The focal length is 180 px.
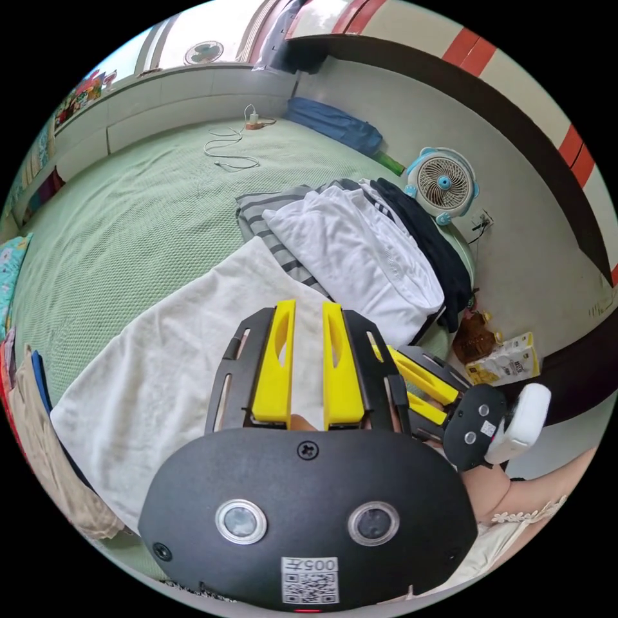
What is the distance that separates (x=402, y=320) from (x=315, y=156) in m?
0.815

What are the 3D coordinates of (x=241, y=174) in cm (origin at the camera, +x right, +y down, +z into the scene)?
(-21.9, -42.8, 43.5)

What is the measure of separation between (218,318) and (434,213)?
96.2 centimetres

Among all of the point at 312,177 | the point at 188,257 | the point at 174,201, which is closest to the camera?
the point at 188,257

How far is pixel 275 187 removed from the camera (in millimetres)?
445

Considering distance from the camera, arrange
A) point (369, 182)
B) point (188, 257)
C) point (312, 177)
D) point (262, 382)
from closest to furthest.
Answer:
1. point (262, 382)
2. point (188, 257)
3. point (369, 182)
4. point (312, 177)

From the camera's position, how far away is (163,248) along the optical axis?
279mm

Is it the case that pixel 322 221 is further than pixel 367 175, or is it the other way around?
pixel 367 175

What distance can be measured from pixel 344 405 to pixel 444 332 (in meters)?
0.490

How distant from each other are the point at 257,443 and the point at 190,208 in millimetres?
498

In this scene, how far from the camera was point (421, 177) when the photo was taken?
0.598m

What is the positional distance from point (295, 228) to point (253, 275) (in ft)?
0.358

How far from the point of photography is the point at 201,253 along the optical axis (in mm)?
303

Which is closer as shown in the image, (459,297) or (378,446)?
(378,446)

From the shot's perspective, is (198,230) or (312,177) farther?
(312,177)

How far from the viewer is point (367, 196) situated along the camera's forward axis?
1.387 feet

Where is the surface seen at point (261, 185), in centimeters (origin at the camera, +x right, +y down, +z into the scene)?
(-14.4, -36.6, 43.1)

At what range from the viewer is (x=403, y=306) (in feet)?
1.027

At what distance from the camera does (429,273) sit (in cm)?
32.1

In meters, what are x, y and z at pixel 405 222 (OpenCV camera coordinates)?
(0.238, -0.230, 0.391)

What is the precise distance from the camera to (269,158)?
535mm

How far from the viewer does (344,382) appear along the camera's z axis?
75 millimetres

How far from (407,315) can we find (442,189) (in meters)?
0.762
